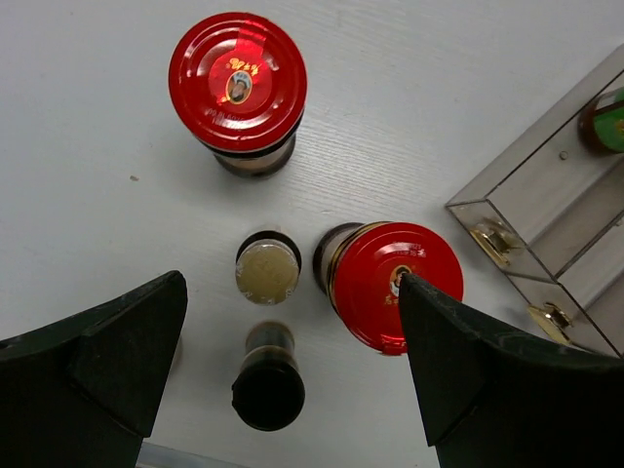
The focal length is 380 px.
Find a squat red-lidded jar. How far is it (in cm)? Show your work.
Position in the image: (237, 68)
Endpoints: (196, 135), (294, 44)
Size in pixels = √((294 − 196)² + (135 − 44)²) = 134 px
True size ≈ 6.4 cm
Depth = focal length × true size ÷ size in pixels = 380 × 6.4 ÷ 134 = 18.1 cm
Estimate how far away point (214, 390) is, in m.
0.317
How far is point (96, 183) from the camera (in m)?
0.304
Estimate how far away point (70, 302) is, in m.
0.305
